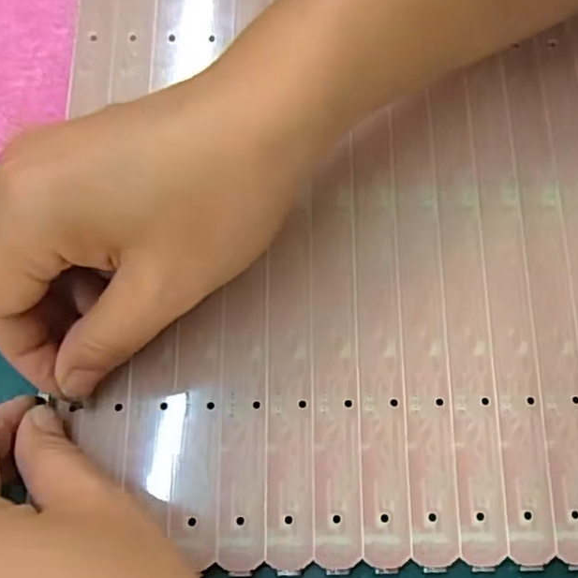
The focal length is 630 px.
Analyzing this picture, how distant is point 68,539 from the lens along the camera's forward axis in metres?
0.159

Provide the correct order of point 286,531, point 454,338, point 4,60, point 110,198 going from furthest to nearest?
point 4,60, point 454,338, point 286,531, point 110,198

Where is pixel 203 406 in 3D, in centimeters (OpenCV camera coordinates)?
(-3.2, 4.5, 23.3)

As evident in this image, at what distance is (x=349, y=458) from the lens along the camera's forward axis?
0.221 metres

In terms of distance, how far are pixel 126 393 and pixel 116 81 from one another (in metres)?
0.141

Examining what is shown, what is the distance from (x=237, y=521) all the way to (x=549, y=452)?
0.383ft

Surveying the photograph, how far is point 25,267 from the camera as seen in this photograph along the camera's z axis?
0.191m

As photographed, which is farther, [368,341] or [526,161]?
[526,161]

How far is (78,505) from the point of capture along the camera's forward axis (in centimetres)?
17.2

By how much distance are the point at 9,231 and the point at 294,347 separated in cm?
10.3

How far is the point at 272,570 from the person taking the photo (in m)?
0.208

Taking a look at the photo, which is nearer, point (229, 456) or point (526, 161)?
point (229, 456)

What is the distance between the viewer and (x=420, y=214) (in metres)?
0.261

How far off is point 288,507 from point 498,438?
8.2cm

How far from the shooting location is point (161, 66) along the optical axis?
0.298 m

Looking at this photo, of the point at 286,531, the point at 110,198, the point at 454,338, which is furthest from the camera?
the point at 454,338

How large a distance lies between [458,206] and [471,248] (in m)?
0.020

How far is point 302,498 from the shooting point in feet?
0.710

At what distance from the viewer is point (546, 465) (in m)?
0.216

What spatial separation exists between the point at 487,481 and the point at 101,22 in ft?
0.849

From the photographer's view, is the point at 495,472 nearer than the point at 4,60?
Yes

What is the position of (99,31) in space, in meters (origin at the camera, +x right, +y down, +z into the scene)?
(-0.082, -0.111, 0.306)

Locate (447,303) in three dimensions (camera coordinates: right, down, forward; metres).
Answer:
(0.062, 0.006, 0.243)
